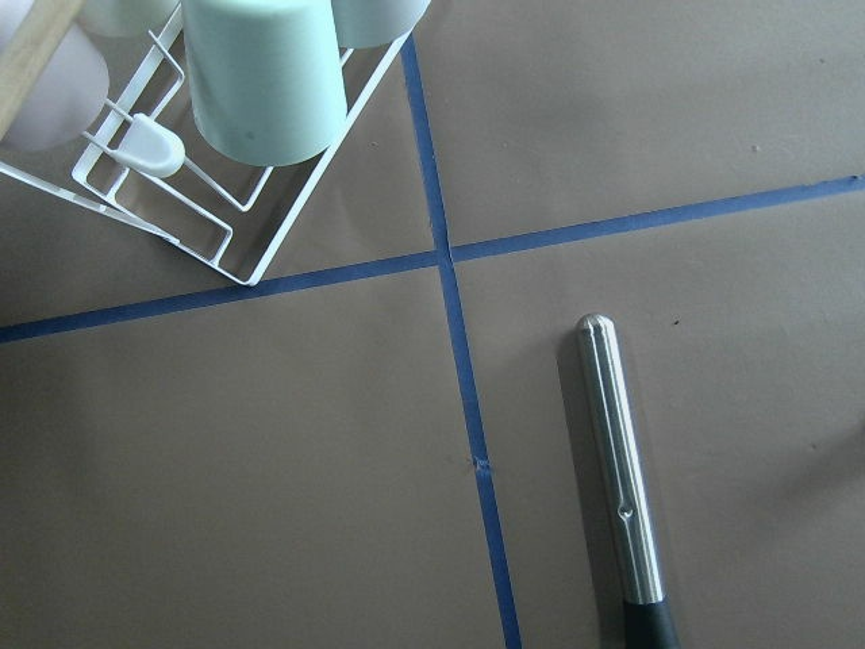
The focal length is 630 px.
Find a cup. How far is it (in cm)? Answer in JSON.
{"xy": [265, 73], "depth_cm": 26.6}
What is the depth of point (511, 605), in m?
0.392
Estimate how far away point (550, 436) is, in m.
0.394
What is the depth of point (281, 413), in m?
0.396
